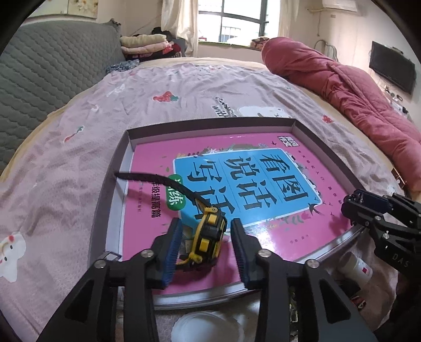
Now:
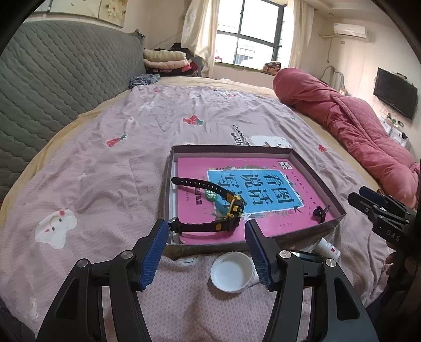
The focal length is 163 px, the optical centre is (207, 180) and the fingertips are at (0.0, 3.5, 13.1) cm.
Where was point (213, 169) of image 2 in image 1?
[183, 155]
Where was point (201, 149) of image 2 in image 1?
[167, 129]
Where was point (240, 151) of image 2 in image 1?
[223, 125]
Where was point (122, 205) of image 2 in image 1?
[65, 223]
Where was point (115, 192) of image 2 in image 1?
[57, 205]
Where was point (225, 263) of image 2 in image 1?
[192, 332]
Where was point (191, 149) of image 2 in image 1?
[153, 131]
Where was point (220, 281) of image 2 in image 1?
out of view
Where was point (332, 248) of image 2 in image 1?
[363, 267]
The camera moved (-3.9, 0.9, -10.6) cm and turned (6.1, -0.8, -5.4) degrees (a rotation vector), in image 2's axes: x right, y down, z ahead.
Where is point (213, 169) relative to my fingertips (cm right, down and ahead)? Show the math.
Match in image 1: (183, 155)
Lens distortion: small
Without the rotation = (183, 155) rotated by (-6.1, 0.8, 5.4) degrees = (187, 171)
Shift in x = 187 - 213 = -26 px
Pixels from centre = 187 - 207 = -20 px
Depth = (focal length · move right - pixels from centre · move ahead) / shift = (163 · (-3.9) - (-20) · (-10.6)) / (-26) = (-635.7 - 212) / (-26) = -847.7 / (-26) = 32.6 cm
Right of the camera = (x - centre x) · depth / focal length = (213 - 207) · 32.6 / 163 = 1.2 cm
Down from the camera = (y - centre y) · depth / focal length = (169 - 180) · 32.6 / 163 = -2.2 cm
Offset = (right, down, depth) - fingertips = (1.2, -2.2, 32.6) - (0.0, 3.5, 13.1) = (1.2, -5.7, 19.5) cm
Between the fingers? no
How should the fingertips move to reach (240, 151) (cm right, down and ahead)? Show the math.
Match in image 1: (223, 125)
Lens distortion: small
Without the rotation = (223, 125) rotated by (-6.1, 0.8, 5.4) degrees = (229, 145)
Shift in x = 229 - 240 = -11 px
Pixels from centre = 229 - 207 = 22 px
Depth = (focal length · move right - pixels from centre · move ahead) / shift = (163 · (-3.9) - 22 · (-10.6)) / (-11) = (-635.7 - (-233.2)) / (-11) = -402.5 / (-11) = 36.6 cm
Right of the camera ≈ 7.5 cm
Down from the camera ≈ -6.7 cm
Offset = (right, down, depth) - fingertips = (7.5, -6.7, 36.6) - (0.0, 3.5, 13.1) = (7.5, -10.2, 23.5) cm
Between the fingers? no
